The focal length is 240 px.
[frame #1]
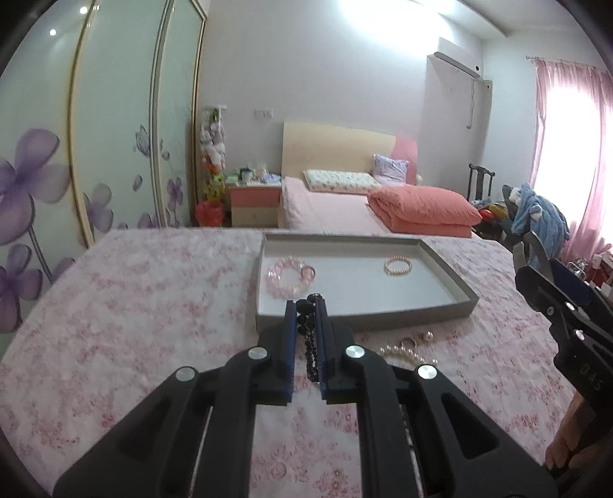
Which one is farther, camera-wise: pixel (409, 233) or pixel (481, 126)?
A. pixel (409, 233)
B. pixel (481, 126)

B

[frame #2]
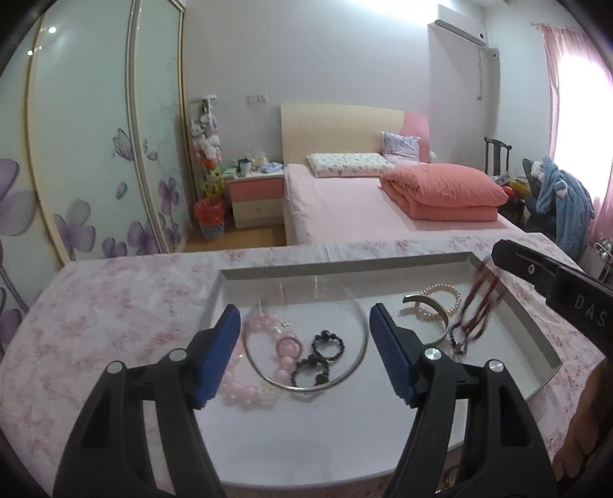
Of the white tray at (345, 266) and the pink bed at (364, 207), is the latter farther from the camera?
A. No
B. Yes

B

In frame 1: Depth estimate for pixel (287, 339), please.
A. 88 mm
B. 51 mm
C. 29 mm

A

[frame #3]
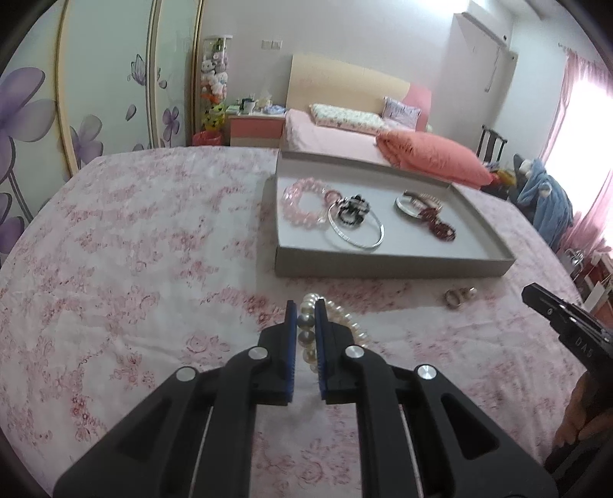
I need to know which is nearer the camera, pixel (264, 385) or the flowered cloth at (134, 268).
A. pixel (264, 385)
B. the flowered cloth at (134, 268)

A

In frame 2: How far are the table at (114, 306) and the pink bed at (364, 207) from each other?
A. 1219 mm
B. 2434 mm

A

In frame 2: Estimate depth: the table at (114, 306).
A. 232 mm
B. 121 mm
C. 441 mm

A

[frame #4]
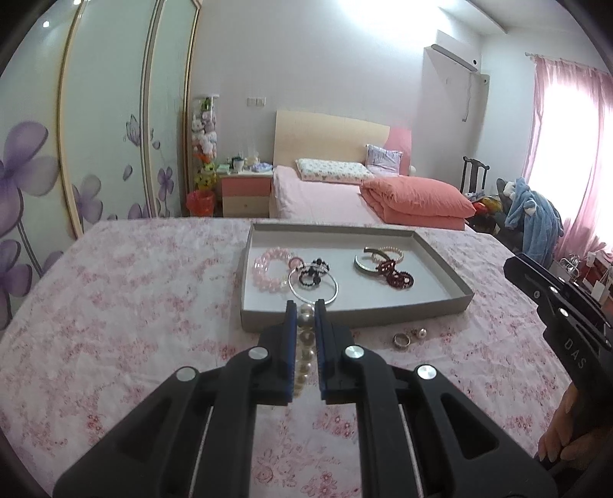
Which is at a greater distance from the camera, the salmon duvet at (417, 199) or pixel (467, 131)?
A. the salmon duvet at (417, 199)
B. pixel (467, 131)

B

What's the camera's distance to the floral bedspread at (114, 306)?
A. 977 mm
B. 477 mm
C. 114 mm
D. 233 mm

D

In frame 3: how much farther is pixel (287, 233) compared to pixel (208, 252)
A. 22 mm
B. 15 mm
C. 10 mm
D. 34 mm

D

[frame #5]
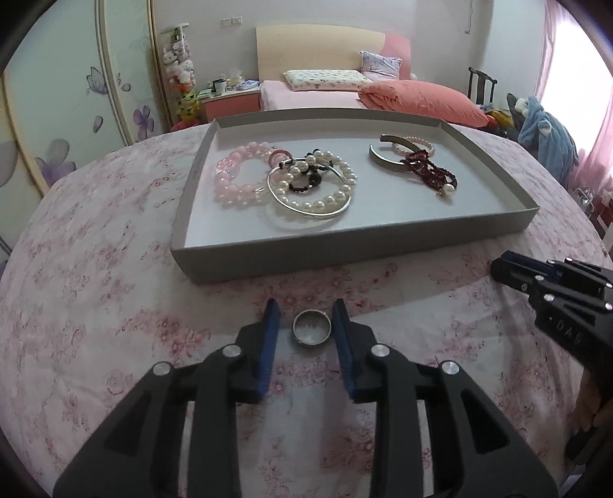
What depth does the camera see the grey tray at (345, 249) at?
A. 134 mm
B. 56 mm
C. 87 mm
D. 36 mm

A

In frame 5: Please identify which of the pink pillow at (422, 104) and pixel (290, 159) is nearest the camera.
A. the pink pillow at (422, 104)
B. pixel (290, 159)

B

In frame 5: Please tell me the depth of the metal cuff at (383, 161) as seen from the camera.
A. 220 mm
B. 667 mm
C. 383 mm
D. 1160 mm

A

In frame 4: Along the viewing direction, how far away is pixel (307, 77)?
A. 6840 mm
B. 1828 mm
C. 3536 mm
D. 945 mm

B

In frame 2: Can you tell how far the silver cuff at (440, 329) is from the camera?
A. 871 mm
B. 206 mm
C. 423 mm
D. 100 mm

B

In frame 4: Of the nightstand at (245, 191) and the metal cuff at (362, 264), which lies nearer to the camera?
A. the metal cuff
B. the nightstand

A

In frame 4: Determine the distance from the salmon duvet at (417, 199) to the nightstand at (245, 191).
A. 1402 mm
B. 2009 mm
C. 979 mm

A

